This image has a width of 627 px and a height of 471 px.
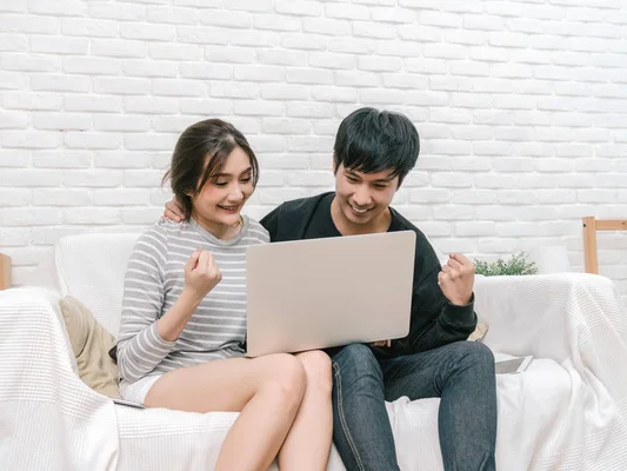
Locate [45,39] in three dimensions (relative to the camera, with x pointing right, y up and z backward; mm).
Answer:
(-869, 635, -2318)

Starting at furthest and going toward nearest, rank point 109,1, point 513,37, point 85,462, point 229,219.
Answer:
point 513,37, point 109,1, point 229,219, point 85,462

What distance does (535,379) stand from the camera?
5.04ft

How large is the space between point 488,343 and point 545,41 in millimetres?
1477

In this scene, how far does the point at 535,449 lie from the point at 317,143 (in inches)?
55.6

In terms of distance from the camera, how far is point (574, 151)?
9.46 feet

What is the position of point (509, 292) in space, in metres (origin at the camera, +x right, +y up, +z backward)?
(0.50, -0.15, -1.85)

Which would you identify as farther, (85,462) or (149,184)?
(149,184)

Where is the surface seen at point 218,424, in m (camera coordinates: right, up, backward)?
(-0.18, -0.35, -1.33)

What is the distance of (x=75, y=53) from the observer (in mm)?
2344

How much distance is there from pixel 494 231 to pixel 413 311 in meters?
1.25

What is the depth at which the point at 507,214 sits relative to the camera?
9.23ft

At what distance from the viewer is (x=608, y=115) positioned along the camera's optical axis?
2935mm

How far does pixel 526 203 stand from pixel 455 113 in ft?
1.49

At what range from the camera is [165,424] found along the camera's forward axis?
1.32m

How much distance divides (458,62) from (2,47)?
5.30 ft

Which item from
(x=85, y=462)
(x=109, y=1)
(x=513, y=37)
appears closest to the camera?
(x=85, y=462)

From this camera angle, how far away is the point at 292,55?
2.56 metres

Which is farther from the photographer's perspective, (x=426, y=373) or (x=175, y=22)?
(x=175, y=22)

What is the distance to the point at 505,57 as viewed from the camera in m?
2.81

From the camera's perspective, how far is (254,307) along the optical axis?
51.7 inches

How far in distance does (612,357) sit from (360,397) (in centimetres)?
64

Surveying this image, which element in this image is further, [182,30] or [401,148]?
[182,30]
